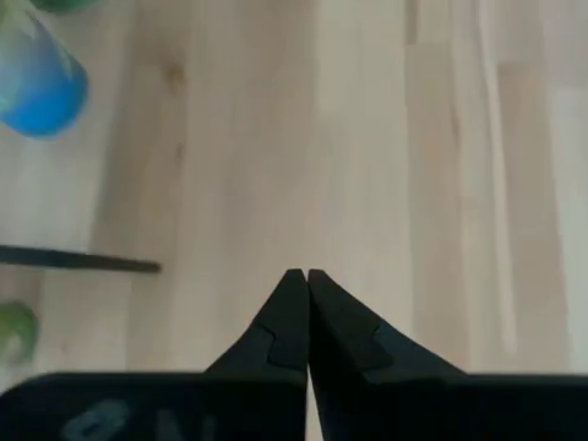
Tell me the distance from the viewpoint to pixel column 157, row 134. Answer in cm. Around 41.5cm
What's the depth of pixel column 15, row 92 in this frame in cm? Around 21.4cm
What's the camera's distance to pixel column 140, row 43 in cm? Around 43.1cm
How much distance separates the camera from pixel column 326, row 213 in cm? Around 40.4cm
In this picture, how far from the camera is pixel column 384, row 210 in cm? Around 40.5cm
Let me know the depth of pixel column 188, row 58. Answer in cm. Around 42.9cm
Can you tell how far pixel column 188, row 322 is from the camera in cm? Around 38.6cm
